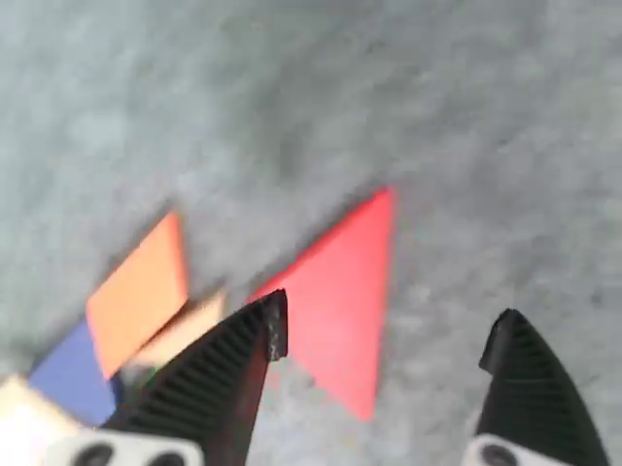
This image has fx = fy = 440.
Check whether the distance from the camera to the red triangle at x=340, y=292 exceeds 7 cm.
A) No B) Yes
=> B) Yes
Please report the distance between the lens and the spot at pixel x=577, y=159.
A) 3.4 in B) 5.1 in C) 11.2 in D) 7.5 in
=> B) 5.1 in
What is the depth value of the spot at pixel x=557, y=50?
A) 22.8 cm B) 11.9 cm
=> B) 11.9 cm
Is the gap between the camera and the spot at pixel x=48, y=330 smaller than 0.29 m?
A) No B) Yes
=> B) Yes
